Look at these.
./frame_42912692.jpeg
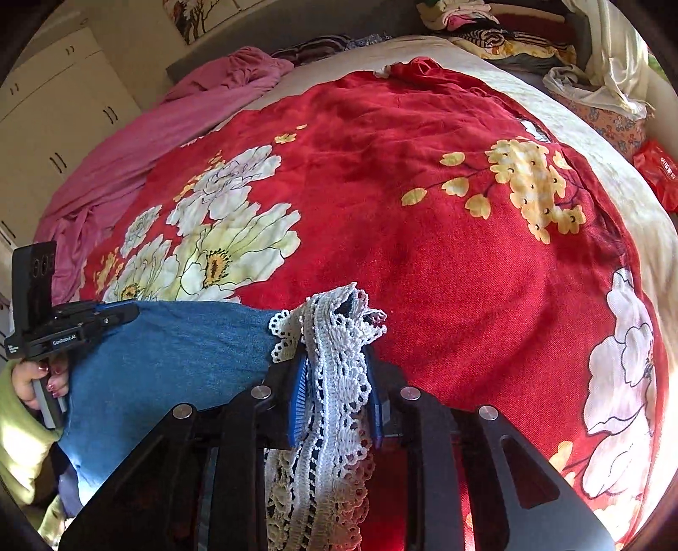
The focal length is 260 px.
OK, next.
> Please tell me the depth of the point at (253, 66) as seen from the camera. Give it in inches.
31.0 in
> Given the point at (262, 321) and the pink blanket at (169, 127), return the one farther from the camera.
the pink blanket at (169, 127)
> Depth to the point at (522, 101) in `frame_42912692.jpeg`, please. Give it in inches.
8.7 in
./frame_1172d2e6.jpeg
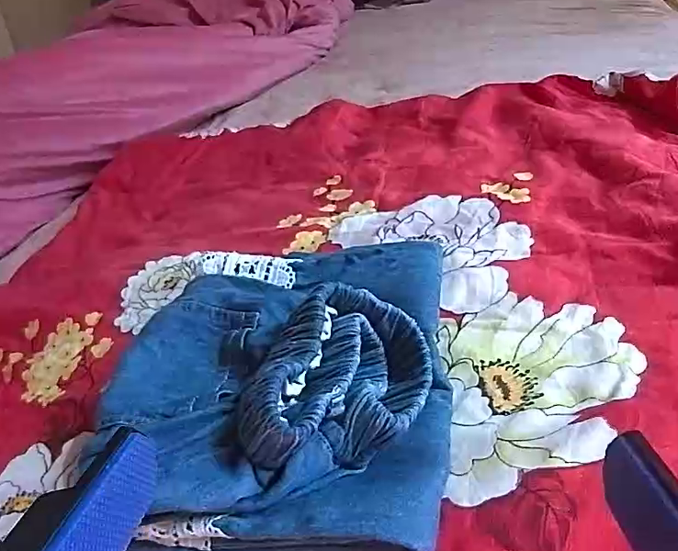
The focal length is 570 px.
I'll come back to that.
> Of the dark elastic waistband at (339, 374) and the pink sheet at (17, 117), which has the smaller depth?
the dark elastic waistband
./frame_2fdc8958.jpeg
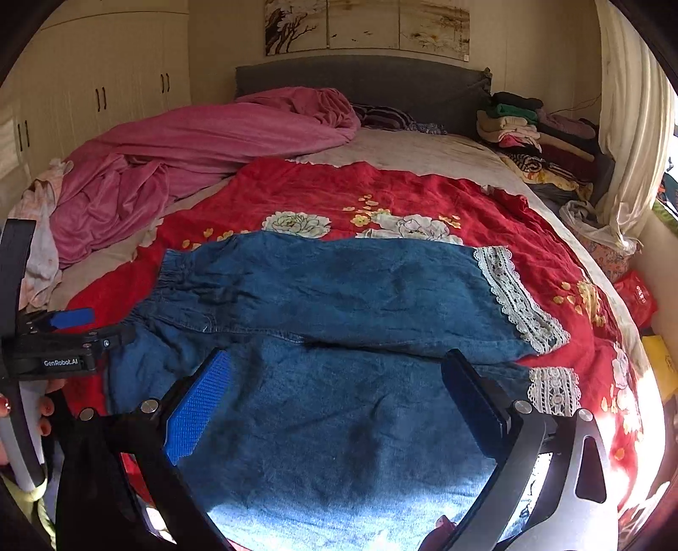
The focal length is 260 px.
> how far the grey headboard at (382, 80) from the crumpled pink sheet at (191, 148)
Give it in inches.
68.3 in
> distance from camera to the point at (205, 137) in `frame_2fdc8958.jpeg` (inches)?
24.1 in
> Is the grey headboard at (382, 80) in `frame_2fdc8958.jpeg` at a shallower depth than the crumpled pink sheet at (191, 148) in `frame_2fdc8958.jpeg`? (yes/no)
no
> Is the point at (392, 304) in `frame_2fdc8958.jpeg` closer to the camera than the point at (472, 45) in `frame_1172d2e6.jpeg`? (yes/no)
yes
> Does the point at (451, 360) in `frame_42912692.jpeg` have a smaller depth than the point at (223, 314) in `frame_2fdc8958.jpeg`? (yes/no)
yes
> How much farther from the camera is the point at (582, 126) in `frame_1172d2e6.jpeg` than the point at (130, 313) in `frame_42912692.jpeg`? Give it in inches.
12.5 in
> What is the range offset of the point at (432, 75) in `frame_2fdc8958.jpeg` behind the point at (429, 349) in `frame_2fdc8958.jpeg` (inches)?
48.8 in
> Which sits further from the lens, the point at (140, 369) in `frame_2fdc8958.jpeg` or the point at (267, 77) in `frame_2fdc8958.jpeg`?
the point at (267, 77) in `frame_2fdc8958.jpeg`
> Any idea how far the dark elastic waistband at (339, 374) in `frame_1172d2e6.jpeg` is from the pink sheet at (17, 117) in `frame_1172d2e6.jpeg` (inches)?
27.1 in
